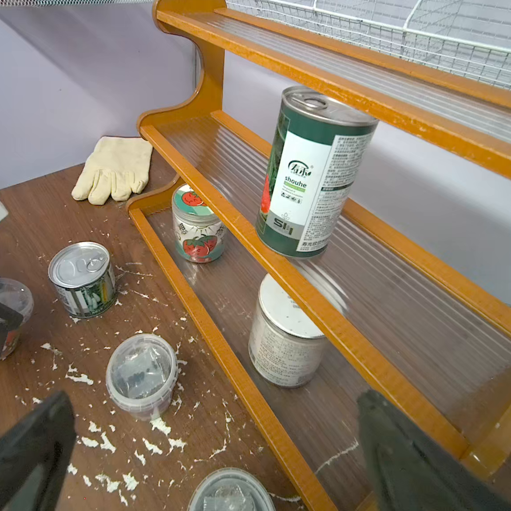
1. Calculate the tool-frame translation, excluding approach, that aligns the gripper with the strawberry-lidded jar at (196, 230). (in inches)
left: 1.0 / down: 3.5
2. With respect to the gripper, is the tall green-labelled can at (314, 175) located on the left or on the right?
right
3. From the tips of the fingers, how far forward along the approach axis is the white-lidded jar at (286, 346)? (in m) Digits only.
0.153
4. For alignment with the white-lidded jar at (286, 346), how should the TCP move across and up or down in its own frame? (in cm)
right: 6.9 / down: 12.5
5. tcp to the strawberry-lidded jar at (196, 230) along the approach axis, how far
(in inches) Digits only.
12.6
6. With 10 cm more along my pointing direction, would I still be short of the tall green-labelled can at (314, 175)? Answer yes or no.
yes
